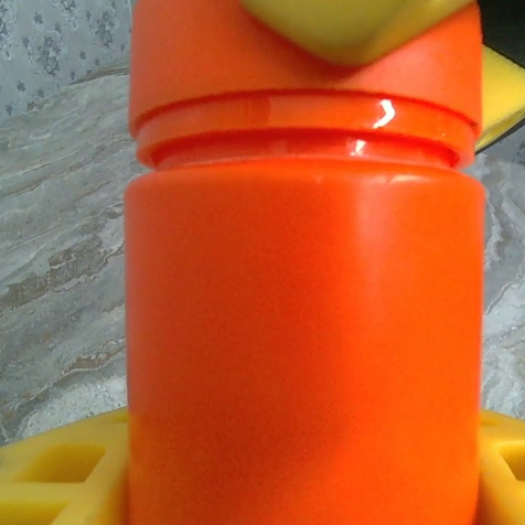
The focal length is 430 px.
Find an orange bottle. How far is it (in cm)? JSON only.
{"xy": [307, 349], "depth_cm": 4.6}
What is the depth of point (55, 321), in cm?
34.6
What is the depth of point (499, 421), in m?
0.07
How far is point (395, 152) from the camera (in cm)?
5.0
